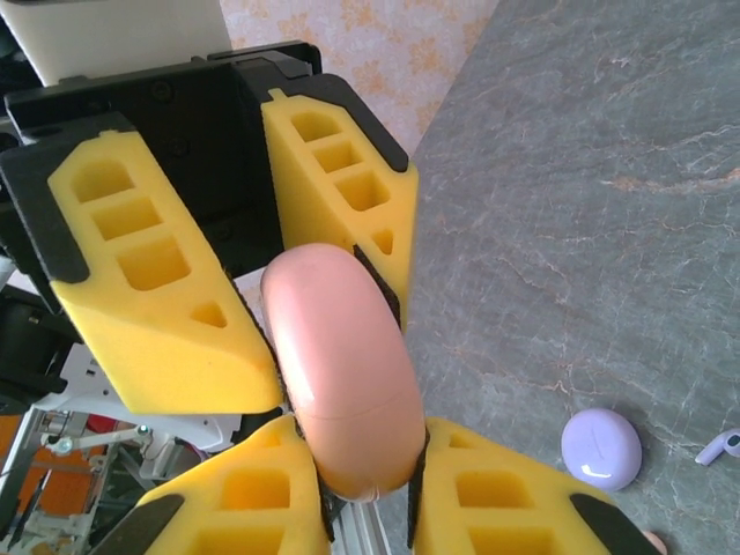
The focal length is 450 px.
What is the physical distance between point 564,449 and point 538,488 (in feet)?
0.87

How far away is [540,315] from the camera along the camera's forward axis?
0.38m

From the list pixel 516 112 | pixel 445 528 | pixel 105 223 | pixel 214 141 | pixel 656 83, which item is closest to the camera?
pixel 445 528

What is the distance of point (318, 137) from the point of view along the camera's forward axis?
0.11 meters

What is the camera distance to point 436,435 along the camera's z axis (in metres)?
0.08

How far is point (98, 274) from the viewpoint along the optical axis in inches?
2.93

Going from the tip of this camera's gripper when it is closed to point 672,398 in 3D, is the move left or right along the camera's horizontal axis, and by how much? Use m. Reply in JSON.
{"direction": "right", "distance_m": 0.178}

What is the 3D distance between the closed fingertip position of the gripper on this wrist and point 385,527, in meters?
0.42

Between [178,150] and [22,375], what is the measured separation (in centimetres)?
37.8

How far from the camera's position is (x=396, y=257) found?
90 mm

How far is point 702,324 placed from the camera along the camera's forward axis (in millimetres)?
268

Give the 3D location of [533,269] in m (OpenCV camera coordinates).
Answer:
(0.141, -0.003, 0.400)

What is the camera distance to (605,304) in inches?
12.91

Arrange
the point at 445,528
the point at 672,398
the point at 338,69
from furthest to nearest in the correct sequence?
the point at 338,69, the point at 672,398, the point at 445,528

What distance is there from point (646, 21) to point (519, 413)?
0.35 metres

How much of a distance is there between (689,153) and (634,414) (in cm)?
18.4

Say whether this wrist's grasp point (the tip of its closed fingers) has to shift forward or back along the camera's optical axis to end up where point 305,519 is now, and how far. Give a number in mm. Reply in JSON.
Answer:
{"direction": "back", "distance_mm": 36}

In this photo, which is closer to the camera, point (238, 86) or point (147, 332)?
point (147, 332)

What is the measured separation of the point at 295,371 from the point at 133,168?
0.06 meters

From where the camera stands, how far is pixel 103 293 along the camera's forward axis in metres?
0.07

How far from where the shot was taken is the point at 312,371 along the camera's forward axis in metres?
0.07

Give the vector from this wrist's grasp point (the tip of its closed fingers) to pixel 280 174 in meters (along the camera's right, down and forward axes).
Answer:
(-0.024, -0.060, 0.019)

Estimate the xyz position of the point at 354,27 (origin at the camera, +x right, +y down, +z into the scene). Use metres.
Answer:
(-0.030, -0.364, 0.662)

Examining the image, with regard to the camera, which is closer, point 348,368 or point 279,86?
point 348,368

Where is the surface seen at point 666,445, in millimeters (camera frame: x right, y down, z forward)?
(171, 101, 263)

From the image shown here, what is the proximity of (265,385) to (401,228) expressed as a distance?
42 millimetres
